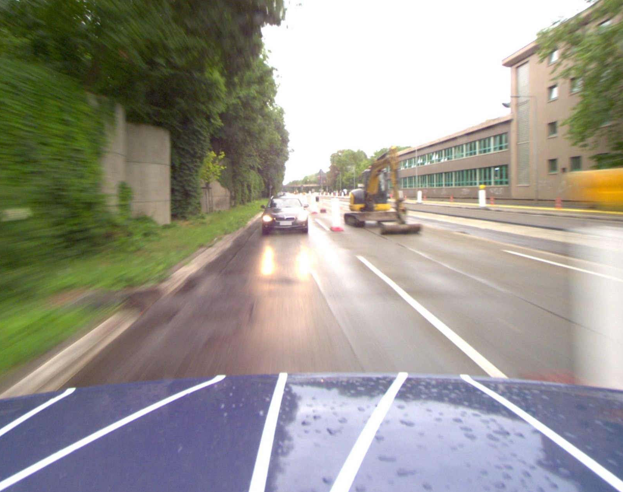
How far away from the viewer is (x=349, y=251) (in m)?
9.94

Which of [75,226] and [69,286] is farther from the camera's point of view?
[75,226]

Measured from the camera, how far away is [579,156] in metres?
33.7

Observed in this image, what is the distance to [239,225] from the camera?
15.7 metres

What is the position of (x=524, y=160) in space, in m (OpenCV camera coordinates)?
(23.79, -9.92, 41.17)

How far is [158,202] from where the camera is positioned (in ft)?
44.6

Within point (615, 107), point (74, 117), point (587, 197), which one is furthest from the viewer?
point (587, 197)

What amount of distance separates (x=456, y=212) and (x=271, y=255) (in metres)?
15.9

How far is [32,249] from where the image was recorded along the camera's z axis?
613cm

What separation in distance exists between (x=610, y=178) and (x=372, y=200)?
27.0 m

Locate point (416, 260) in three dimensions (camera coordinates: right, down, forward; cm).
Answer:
(241, 28, 870)

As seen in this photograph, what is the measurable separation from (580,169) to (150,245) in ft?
125

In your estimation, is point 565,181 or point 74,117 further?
point 565,181

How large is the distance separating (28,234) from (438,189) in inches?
2549

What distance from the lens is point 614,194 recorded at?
100ft

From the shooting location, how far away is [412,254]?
364 inches

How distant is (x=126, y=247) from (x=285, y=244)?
15.6 feet

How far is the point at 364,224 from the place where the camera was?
49.2ft

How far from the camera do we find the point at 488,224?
51.7 ft

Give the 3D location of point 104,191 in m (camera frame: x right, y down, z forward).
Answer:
(-5.12, -1.34, 8.22)

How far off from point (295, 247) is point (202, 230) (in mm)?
4580

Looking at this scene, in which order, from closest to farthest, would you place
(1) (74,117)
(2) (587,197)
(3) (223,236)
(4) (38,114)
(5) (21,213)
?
(5) (21,213) → (4) (38,114) → (1) (74,117) → (3) (223,236) → (2) (587,197)

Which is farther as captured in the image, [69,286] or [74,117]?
[74,117]
